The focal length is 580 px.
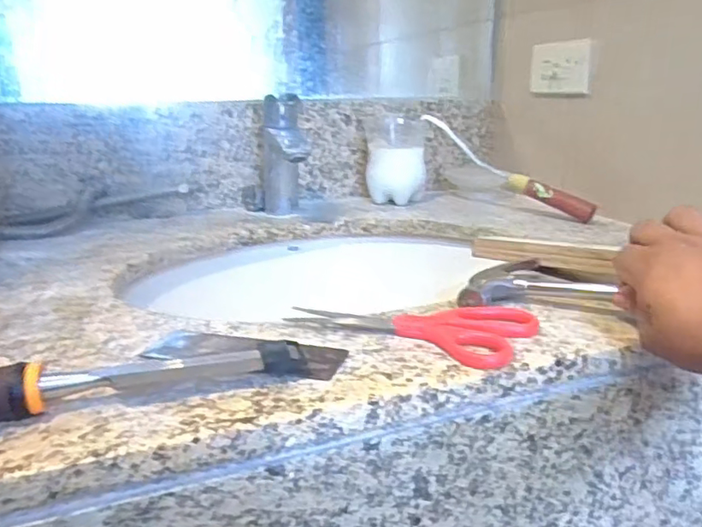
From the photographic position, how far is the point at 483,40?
0.955 meters

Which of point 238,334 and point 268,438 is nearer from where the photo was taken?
point 268,438

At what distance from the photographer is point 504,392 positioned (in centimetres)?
35.9

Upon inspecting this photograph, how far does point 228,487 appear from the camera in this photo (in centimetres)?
31.4

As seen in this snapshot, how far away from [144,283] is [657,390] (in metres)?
0.505

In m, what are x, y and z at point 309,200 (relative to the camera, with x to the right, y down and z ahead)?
(-0.063, -0.097, 0.893)

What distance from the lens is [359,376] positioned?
35.2 centimetres

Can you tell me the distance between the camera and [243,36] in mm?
2083

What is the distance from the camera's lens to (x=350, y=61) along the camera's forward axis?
1.715 metres

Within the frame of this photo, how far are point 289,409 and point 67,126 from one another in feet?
1.966

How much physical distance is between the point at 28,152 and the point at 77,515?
0.601 m

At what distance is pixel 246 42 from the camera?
206.8 cm

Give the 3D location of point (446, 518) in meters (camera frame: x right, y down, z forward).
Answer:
(0.063, 0.166, 0.373)

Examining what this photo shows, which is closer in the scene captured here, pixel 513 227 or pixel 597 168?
pixel 513 227

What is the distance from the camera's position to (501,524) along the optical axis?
1.286ft

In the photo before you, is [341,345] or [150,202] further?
[150,202]

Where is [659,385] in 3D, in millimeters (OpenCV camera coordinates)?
(226, 89, 409)

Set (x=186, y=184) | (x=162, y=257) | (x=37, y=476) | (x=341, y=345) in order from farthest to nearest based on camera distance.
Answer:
(x=186, y=184) > (x=162, y=257) > (x=341, y=345) > (x=37, y=476)

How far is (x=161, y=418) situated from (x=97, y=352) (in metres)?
0.108

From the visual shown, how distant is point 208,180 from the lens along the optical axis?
833 mm

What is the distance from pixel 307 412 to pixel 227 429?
0.043 meters

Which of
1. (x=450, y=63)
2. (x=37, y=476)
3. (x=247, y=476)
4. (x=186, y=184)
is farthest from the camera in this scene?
(x=450, y=63)

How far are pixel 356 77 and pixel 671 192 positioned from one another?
1.188 meters
